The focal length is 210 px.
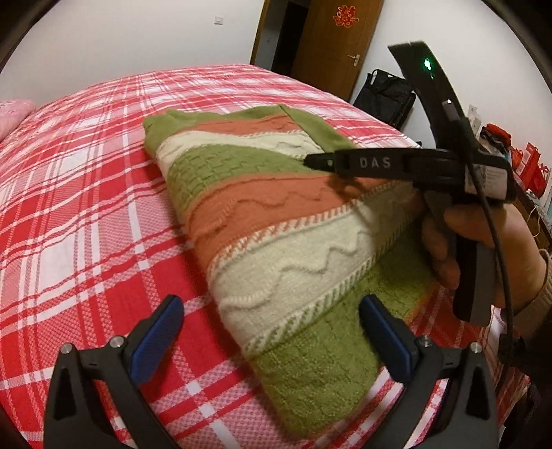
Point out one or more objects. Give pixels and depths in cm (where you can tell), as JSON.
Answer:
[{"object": "black bag", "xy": [386, 96], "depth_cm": 146.0}, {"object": "brown door", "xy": [334, 44]}, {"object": "cluttered dresser", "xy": [517, 162]}, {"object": "red plaid bed", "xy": [86, 207]}, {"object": "small knit sweater", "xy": [276, 221], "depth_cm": 9.9}]

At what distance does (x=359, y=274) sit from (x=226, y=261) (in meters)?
0.071

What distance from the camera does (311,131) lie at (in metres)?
0.222

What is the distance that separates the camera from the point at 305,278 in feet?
0.292

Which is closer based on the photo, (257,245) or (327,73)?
(257,245)

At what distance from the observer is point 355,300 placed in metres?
0.101

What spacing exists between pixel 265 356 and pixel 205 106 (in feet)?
1.221

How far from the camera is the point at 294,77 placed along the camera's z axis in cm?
223.5

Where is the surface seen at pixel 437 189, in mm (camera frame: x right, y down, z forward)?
(102, -28, 96)

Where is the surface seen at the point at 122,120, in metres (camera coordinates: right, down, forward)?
(-0.253, -0.199, 0.258)

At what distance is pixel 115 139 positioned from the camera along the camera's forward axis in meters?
0.213

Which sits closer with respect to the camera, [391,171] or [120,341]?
[120,341]

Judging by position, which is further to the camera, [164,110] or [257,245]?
[164,110]

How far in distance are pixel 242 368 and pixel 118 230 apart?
130mm

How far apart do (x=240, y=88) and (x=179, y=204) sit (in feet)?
1.660

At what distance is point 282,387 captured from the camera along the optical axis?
72 mm

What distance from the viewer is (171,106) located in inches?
11.63

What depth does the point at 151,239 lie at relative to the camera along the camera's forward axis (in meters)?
0.133
